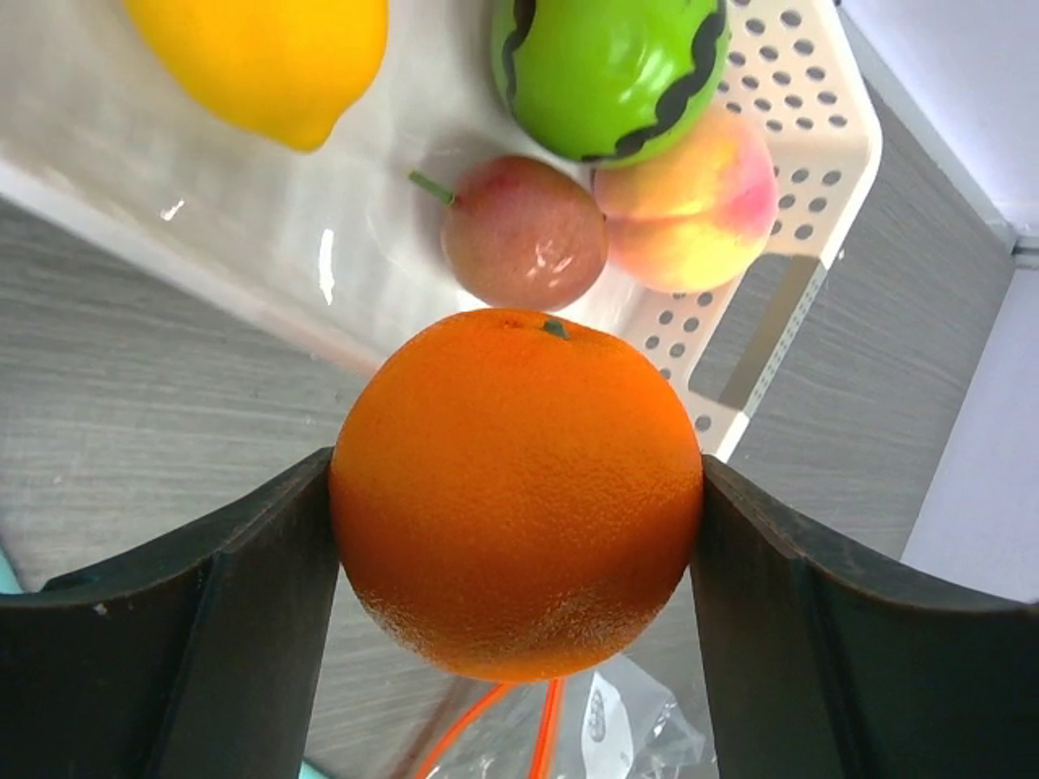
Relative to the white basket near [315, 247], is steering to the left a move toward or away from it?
toward

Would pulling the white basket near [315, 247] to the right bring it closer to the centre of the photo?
yes

